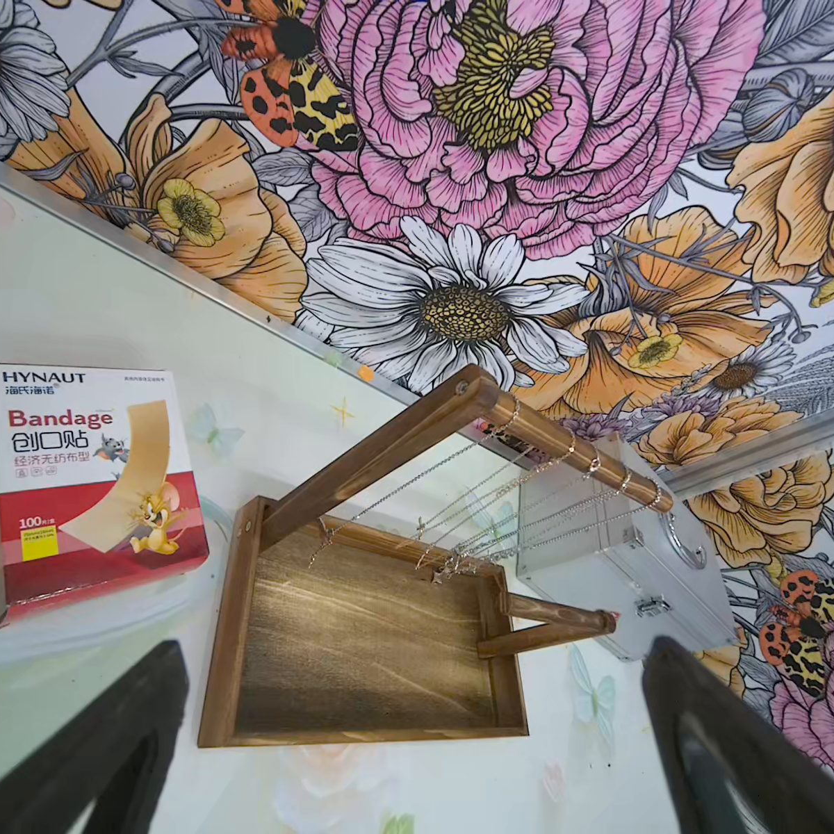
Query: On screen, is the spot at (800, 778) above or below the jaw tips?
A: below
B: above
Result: A
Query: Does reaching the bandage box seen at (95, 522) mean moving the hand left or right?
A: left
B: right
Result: A
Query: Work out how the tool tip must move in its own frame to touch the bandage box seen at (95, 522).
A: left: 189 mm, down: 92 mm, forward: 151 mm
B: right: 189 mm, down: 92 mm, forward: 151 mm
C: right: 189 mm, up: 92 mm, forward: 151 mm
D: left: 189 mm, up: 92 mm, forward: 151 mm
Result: A
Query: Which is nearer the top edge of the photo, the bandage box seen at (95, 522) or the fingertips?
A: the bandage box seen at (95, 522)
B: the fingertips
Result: A
